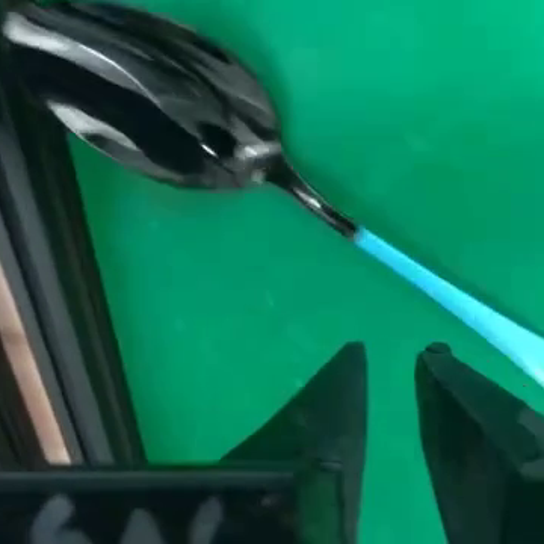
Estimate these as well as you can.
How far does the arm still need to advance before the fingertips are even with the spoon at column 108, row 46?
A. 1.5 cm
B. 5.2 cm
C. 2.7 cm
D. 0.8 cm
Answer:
B
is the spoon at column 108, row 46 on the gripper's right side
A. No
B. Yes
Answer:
A
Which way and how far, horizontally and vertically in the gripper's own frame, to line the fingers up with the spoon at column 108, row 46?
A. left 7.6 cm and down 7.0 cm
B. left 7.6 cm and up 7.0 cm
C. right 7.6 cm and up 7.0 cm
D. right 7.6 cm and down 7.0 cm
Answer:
B
